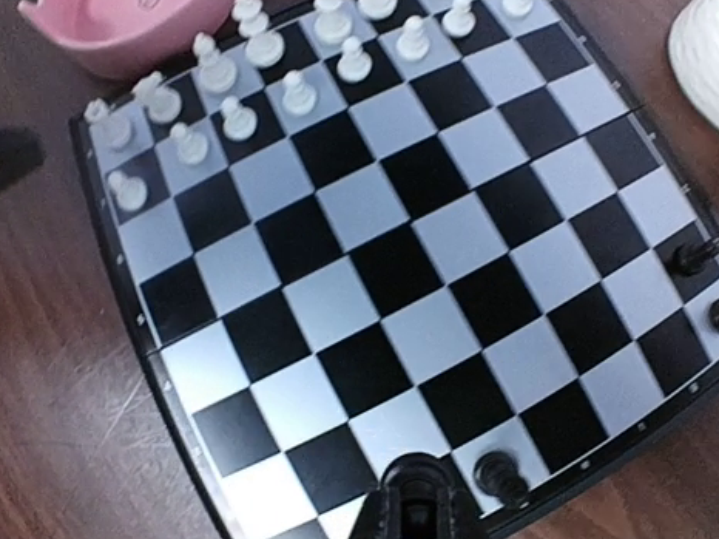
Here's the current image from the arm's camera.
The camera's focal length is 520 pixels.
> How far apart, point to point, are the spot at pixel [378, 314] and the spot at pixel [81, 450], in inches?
The actual distance between the spot at pixel [378, 314] and the spot at pixel [81, 450] is close to 6.7 in.
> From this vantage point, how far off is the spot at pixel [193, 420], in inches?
From the look of it, the spot at pixel [193, 420] is 8.6 in from the camera.
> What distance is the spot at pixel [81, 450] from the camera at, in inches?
The spot at pixel [81, 450] has a depth from the camera of 9.2 in.
